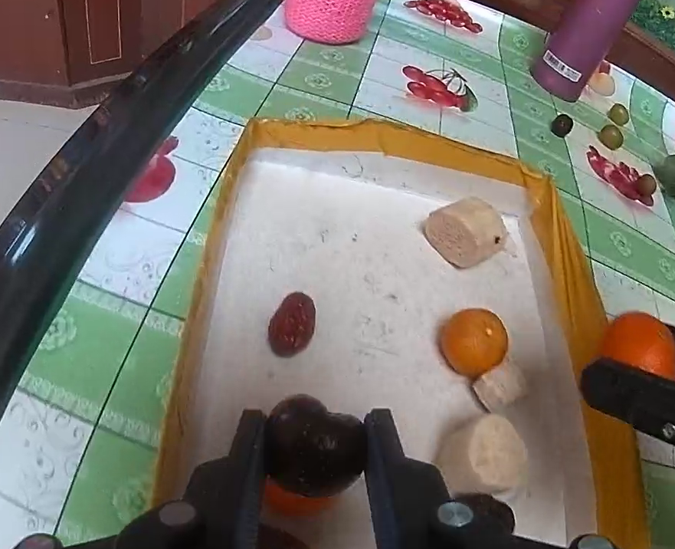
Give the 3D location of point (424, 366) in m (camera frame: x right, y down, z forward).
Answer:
(0.042, 0.043, 0.220)

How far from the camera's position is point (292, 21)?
366mm

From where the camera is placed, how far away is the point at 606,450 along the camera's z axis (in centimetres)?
18.2

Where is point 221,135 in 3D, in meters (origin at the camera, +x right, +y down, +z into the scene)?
(-0.071, -0.087, 0.277)

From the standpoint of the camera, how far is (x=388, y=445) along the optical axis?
99 mm

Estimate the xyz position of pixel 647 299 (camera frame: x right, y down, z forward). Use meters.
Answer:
(0.233, 0.015, 0.298)

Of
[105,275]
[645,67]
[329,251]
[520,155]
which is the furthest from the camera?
[645,67]

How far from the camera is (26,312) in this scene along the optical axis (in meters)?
0.179

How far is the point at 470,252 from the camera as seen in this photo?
24.4cm

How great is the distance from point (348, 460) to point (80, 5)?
4.711ft

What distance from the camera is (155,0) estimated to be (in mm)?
1140

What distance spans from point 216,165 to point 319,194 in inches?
2.46

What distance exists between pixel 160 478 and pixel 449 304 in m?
0.168

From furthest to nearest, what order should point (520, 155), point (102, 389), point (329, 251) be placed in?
1. point (520, 155)
2. point (329, 251)
3. point (102, 389)

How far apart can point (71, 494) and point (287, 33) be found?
0.379m

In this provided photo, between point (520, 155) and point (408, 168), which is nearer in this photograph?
point (408, 168)

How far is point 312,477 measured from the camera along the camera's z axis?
11.0 cm

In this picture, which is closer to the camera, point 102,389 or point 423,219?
point 102,389

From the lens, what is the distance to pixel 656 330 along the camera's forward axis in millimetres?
141

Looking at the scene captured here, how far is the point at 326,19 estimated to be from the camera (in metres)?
0.355

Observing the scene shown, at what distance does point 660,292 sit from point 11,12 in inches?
63.44

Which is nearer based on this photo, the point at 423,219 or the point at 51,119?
the point at 423,219

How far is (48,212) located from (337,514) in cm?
20.1
